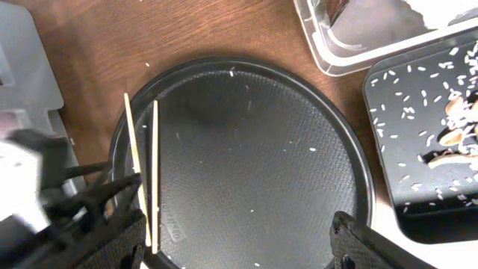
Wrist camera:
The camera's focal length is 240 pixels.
Relative to the gripper, how far over to the left or right is the round black tray located at [261, 149]? -> Roughly 2.9 centimetres to the right.
The shallow black tray located at [418, 112], left of the hand or right of it? -> Right, as far as I can tell.
How far ahead of your fingertips is the round black tray located at [261, 149], counting only the way the gripper faces? -> Still 20.1 centimetres.
